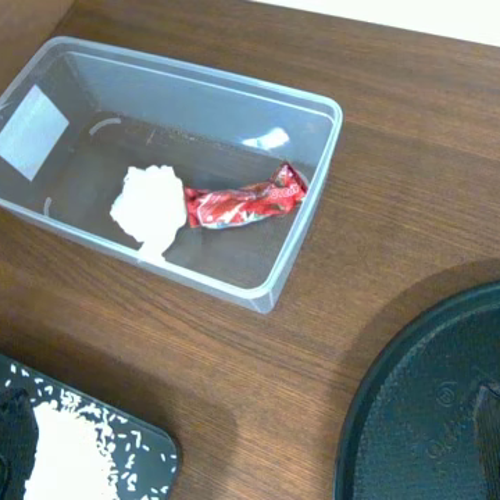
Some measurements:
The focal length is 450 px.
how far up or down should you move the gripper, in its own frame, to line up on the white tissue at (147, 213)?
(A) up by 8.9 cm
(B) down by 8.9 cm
B
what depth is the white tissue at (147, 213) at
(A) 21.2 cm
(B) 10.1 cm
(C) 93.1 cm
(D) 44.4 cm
D
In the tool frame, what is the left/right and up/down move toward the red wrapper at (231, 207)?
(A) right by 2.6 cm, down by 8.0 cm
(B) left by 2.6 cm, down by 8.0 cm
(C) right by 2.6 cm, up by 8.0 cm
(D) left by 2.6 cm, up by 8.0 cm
B
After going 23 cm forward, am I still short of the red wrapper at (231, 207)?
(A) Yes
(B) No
A
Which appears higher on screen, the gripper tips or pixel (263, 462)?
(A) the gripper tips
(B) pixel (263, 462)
A
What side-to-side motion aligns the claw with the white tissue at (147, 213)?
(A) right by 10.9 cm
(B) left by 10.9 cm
B
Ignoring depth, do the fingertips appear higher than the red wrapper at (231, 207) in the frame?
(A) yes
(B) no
B
